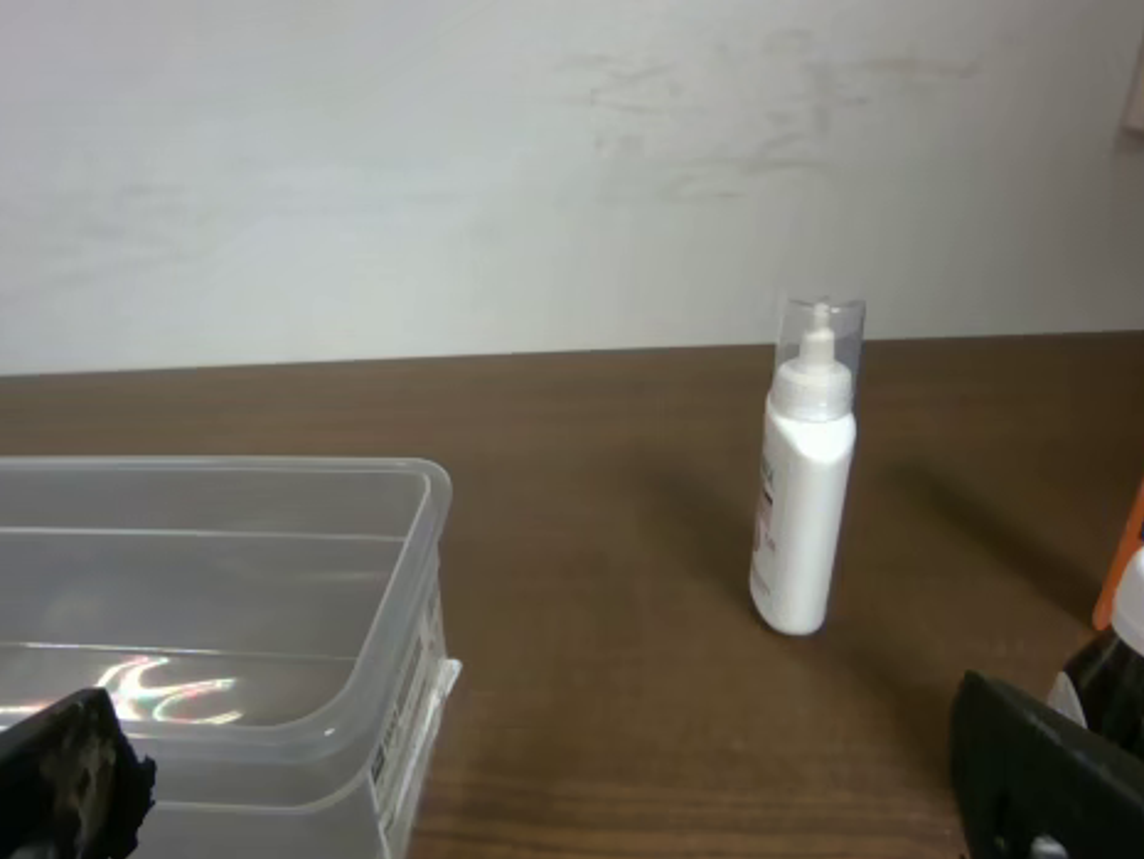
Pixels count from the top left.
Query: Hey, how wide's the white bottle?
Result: approximately 3.0cm
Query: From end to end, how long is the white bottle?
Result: approximately 13.7cm
